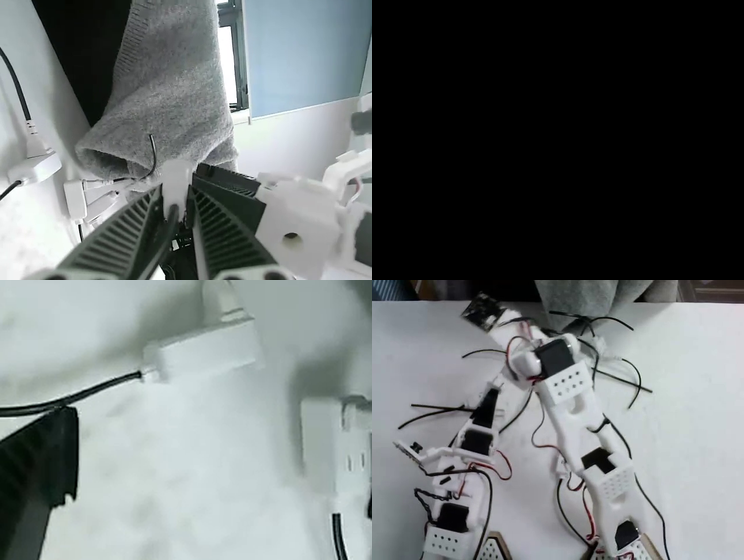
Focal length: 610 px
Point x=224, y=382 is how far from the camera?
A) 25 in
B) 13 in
B) 13 in
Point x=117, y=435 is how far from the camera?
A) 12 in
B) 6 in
A) 12 in
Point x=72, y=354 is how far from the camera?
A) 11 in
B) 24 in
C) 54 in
A) 11 in
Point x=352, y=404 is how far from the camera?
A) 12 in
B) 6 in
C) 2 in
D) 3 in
A) 12 in
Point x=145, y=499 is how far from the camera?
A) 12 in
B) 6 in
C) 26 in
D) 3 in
A) 12 in
